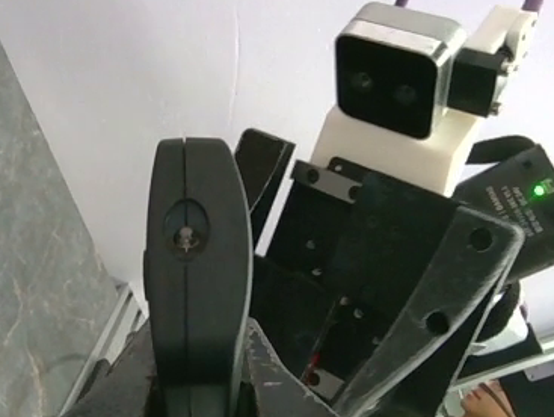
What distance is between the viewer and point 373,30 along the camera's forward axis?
0.225 metres

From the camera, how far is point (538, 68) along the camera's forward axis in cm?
78.1

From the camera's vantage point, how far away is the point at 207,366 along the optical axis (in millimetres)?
74

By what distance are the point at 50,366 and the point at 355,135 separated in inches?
15.21

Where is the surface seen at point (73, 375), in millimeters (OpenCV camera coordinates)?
(-197, 162, 547)

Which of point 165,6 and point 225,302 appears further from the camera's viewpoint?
point 165,6

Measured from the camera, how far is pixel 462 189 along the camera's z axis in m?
0.295

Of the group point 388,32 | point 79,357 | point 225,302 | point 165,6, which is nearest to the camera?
point 225,302

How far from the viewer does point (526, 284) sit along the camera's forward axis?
858 mm

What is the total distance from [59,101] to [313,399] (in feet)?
2.375

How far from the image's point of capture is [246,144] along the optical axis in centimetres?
24.5

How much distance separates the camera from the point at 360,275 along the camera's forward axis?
23.6 centimetres

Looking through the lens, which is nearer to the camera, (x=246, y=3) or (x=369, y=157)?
(x=369, y=157)

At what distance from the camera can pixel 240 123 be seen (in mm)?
775

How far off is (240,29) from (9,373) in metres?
0.496

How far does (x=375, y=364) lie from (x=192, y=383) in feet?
0.409

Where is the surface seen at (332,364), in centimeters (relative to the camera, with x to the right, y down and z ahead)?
(2.3, 6.6, 24.8)

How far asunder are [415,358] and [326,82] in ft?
2.028

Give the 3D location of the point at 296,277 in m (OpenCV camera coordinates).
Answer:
(0.008, 0.029, 0.245)

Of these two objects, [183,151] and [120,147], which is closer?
[183,151]

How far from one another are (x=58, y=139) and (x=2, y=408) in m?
0.419

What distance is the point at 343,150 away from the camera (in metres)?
0.259

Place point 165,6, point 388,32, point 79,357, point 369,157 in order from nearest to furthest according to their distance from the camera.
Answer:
point 388,32 < point 369,157 < point 79,357 < point 165,6
